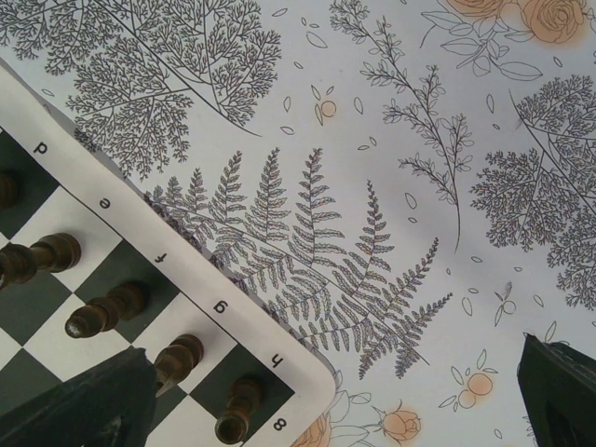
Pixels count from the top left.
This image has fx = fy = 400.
[request] Looking at the image, is the chessboard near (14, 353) situated on the gripper's left or right? Answer in a sentence.
[reply] The chessboard is positioned to the gripper's left.
[request] How far in the gripper's pointing direction does the chessboard lie beyond the fingertips? Answer in a sentence.
[reply] The forward offset of the chessboard from the gripper's fingertips along the gripper's axis is 7.2cm.
